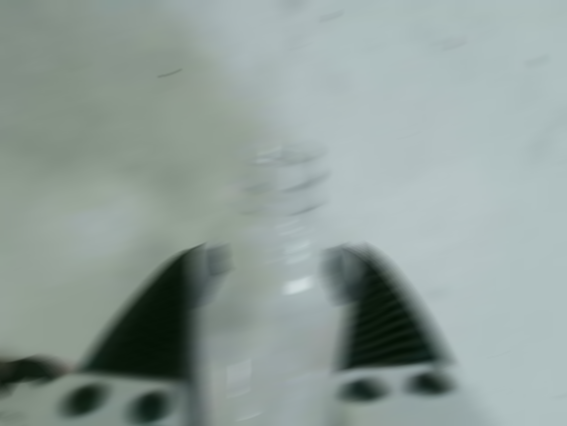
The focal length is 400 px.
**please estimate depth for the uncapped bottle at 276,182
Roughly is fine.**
Looks like 15 centimeters.

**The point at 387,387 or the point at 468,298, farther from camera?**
That's the point at 468,298.

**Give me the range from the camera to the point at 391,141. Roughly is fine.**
15 centimeters or so.

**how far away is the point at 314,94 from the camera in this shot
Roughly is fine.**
Depth: 14 centimeters.

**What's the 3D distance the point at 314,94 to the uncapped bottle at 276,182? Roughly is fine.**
I'd say 3 centimeters.

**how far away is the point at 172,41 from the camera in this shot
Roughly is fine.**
Roughly 13 centimeters from the viewpoint.

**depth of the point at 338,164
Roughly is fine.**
Roughly 15 centimeters.

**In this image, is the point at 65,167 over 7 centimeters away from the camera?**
Yes.

